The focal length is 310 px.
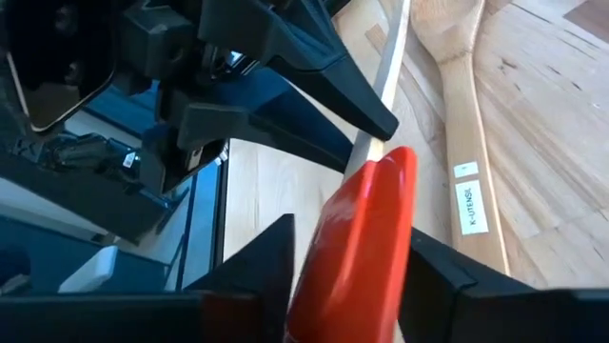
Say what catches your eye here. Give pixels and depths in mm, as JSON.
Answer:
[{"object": "red blade", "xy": [362, 219], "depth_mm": 80}, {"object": "labelled wooden spoon", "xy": [466, 143], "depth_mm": 182}]

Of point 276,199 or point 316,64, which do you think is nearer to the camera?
point 316,64

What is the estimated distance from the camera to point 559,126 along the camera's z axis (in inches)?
6.31

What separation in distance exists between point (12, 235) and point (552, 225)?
6.855 ft

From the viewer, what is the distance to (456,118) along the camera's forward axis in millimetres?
196

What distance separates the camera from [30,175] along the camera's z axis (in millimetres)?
2165

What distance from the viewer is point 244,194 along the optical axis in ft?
1.086

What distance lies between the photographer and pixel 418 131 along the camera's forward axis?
0.219 meters

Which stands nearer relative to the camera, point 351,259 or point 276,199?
point 351,259

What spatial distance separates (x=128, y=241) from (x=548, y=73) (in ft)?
10.308

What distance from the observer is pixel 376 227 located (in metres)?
0.076

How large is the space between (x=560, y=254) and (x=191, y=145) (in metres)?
0.174

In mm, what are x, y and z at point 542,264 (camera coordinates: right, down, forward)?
(106, 42, 139)

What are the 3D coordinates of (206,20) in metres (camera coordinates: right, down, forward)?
(-0.035, -0.051, 0.103)

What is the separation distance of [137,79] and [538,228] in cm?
19.4

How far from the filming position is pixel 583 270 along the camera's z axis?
0.129 m

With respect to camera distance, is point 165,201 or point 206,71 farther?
point 165,201

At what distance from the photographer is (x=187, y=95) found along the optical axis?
0.129 m
